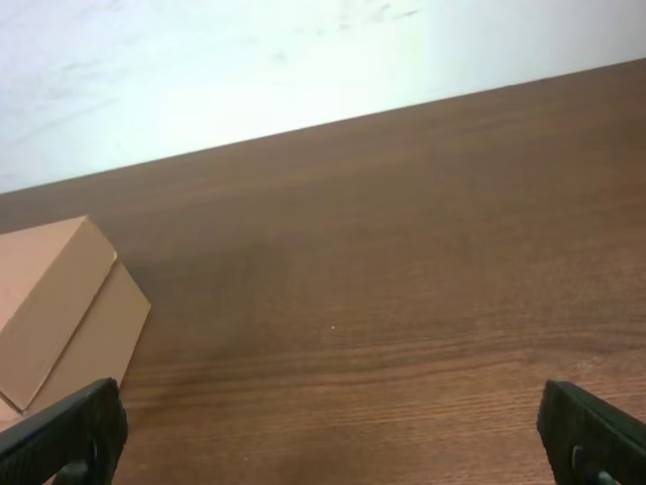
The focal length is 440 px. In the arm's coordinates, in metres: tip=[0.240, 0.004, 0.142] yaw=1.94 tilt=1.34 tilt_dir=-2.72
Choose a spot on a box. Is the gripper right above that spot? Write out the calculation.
Box: pixel (6, 290)
Going straight down, the gripper lands: below the picture
Error right in the picture ~ -0.213 m
Error up in the picture ~ 0.131 m
Picture right, in the arm's axes = (cos(yaw), sin(yaw)) = (cos(1.94), sin(1.94)) = (-0.361, 0.933)
Picture up, in the arm's axes = (-sin(yaw), cos(yaw)) = (-0.933, -0.361)
Move = error right * picture right + error up * picture up = -0.213 * (-0.361, 0.933) + 0.131 * (-0.933, -0.361) = (-0.045, -0.246) m
New position = tip + move = (0.240, 0.004) + (-0.045, -0.246) = (0.195, -0.242) m
Length of the move = sqrt((-0.045)**2 + (-0.246)**2) = 0.250 m
Lined up (within 0.02 m)? 0.250 >= 0.02, so no
